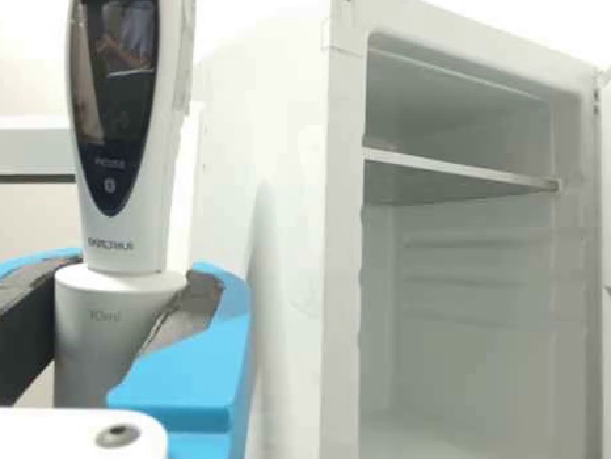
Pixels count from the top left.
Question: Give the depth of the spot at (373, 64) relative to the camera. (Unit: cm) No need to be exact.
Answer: ~49 centimetres.

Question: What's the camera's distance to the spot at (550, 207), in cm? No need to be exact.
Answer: ~58 centimetres.

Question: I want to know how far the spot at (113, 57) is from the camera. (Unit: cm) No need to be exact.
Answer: ~11 centimetres.

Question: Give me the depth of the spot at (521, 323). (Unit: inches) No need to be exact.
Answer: ~24 inches.

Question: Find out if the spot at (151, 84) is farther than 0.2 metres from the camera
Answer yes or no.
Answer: No.

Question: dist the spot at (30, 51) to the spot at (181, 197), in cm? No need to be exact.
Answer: ~111 centimetres.

